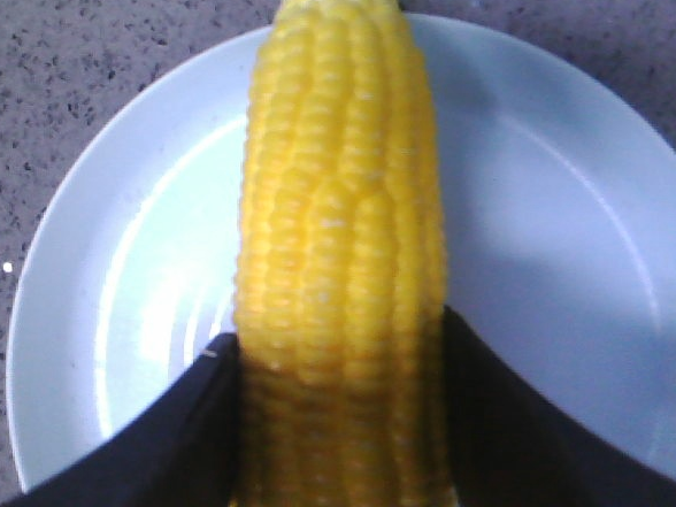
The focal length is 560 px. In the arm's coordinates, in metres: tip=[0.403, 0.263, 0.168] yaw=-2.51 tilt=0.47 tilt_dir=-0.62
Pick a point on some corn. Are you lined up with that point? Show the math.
Corn: at (340, 279)
Spot straight below the gripper: (347, 373)
Offset right in the image ≈ 0.002 m
Offset up in the image ≈ 0.020 m
Image right, in the arm's axes = (cos(yaw), sin(yaw)) = (cos(-2.51), sin(-2.51)) = (-0.807, -0.590)
Image up, in the arm's axes = (-sin(yaw), cos(yaw)) = (0.590, -0.807)
Move = offset right × image right + offset up × image up = 0.002 × (-0.807, -0.590) + 0.020 × (0.590, -0.807) = (0.010, -0.017) m
Goal = tip + move = (0.403, 0.263) + (0.010, -0.017) = (0.413, 0.246) m
Distance to move = √(0.010² + (-0.017)²) = 0.01972 m
Lined up (within 0.02 m)? 0.01972 < 0.02, so yes
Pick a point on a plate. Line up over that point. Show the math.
Plate: at (575, 213)
Spot straight below the gripper: (347, 373)
Offset right in the image ≈ 0.054 m
Offset up in the image ≈ 0.035 m
Image right, in the arm's axes = (cos(yaw), sin(yaw)) = (cos(-2.51), sin(-2.51)) = (-0.807, -0.590)
Image up, in the arm's axes = (-sin(yaw), cos(yaw)) = (0.590, -0.807)
Move = offset right × image right + offset up × image up = 0.054 × (-0.807, -0.590) + 0.035 × (0.590, -0.807) = (-0.023, -0.060) m
Goal = tip + move = (0.403, 0.263) + (-0.023, -0.060) = (0.380, 0.203) m
Distance to move = √((-0.023)² + (-0.060)²) = 0.064 m
Already lined up (within 0.02 m)? 0.064 ≥ 0.02, so no
